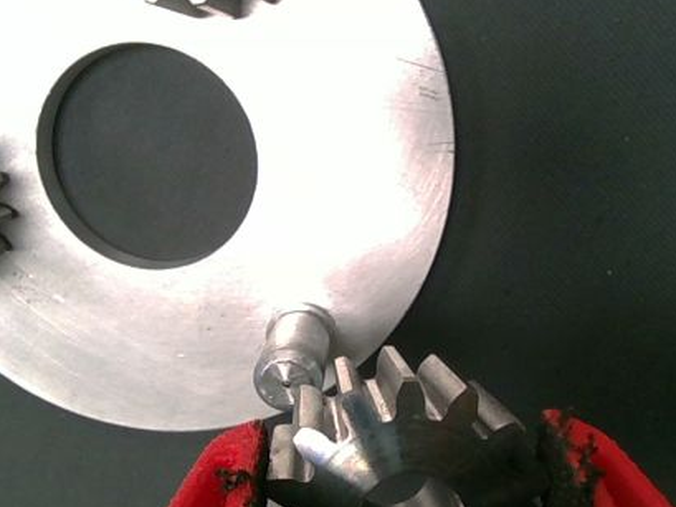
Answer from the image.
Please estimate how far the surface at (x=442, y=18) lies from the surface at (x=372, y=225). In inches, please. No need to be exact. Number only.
2
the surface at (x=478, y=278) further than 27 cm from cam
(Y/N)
N
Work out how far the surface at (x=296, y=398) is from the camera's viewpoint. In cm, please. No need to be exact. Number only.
9
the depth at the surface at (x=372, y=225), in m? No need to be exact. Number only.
0.15
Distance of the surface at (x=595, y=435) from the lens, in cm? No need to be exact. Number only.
8
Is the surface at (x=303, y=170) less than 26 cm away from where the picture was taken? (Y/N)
Y
